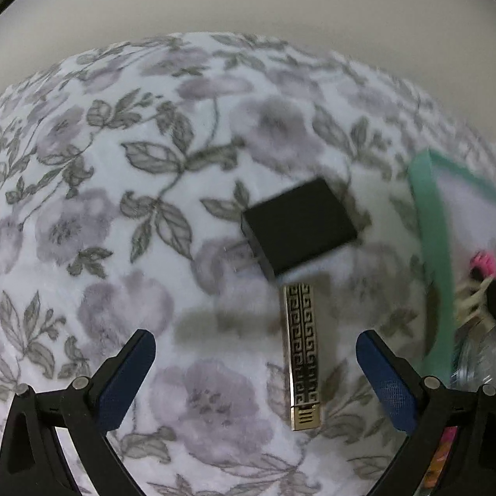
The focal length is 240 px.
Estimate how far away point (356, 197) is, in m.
0.157
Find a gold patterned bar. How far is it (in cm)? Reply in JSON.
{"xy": [299, 339], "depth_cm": 11.4}
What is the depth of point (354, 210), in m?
0.155
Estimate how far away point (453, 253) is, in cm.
15.7
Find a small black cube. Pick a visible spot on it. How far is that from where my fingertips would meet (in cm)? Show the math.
Where the fingertips would meet: pixel (254, 326), depth ≈ 13.1 cm
Small black cube: pixel (291, 228), depth ≈ 11.7 cm
Forward = object depth − fingertip depth = 11.7 − 13.1 = -1.4 cm
Right of the fingertips ≈ 1.8 cm
Down from the fingertips ≈ -5.2 cm
Distance = √(forward² + right² + down²) = √((-1.4)² + 1.8² + (-5.2)²) = 5.7 cm
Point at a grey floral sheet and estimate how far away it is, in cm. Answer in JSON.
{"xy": [98, 189], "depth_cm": 13.9}
